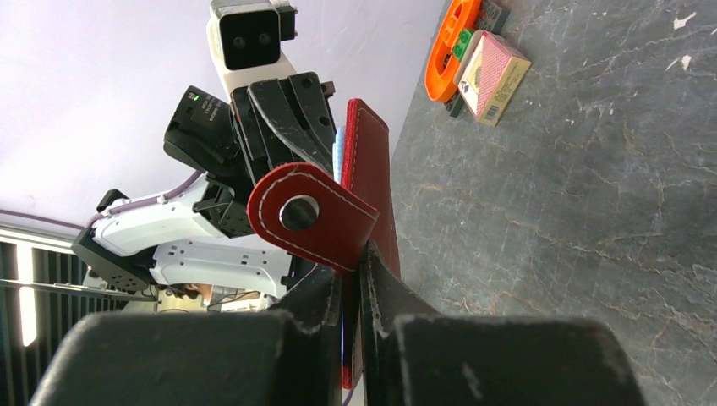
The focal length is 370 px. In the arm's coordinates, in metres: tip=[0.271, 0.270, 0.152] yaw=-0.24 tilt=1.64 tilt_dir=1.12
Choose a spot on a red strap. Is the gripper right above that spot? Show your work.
Red strap: pixel (330, 243)
Spot straight below the gripper: (635, 313)
Error right in the picture ≈ 0.029 m, ignoring height (the point only appears left of the landing spot because of the viewpoint)
Error up in the picture ≈ -0.032 m, ignoring height (the point only appears above the landing spot because of the viewpoint)
Picture right, in the arm's axes = (cos(yaw), sin(yaw)) = (cos(-0.24), sin(-0.24)) = (0.971, -0.238)
Picture up, in the arm's axes = (-sin(yaw), cos(yaw)) = (0.238, 0.971)
Move = error right * picture right + error up * picture up = 0.029 * (0.971, -0.238) + (-0.032) * (0.238, 0.971) = (0.021, -0.038) m
Goal = tip + move = (0.271, 0.270) + (0.021, -0.038) = (0.292, 0.232) m
Distance to move = sqrt(0.021^2 + (-0.038)^2) = 0.043 m
Lined up (within 0.02 m)? 0.043 >= 0.02, so no
